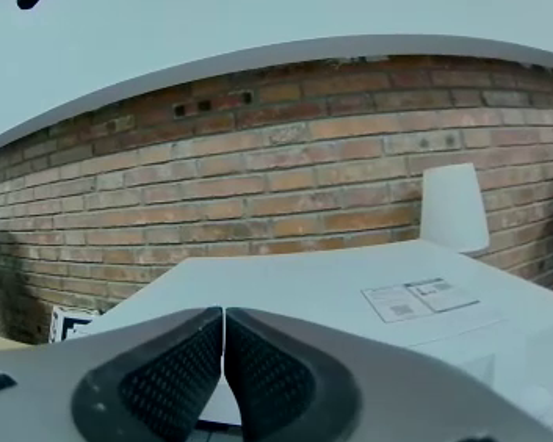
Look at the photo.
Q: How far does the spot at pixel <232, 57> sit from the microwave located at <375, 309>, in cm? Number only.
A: 53.3
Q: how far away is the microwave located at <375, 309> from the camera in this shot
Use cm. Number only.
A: 20.8
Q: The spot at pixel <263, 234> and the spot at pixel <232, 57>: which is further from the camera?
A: spot at pixel <263, 234>
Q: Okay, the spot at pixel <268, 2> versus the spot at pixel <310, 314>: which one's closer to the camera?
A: spot at pixel <310, 314>
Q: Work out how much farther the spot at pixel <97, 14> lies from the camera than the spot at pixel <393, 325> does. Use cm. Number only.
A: 22.0
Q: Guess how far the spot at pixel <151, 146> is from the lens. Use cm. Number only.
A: 58.9
